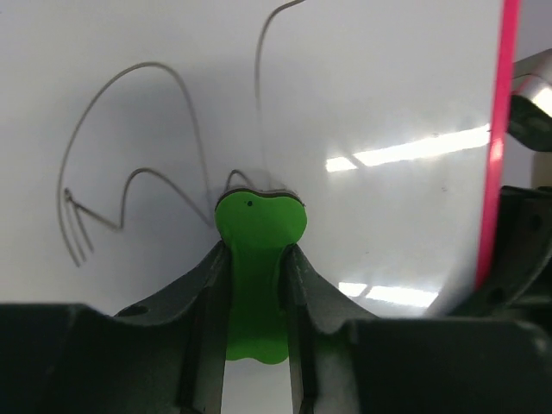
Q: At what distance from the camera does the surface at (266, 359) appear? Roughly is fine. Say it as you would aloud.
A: fourteen centimetres
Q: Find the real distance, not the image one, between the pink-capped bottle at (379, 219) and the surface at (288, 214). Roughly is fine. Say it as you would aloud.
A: pink-capped bottle not found
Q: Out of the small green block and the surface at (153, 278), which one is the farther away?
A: the surface at (153, 278)
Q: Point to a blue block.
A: not found
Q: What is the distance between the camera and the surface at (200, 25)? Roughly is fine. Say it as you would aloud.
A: thirteen centimetres
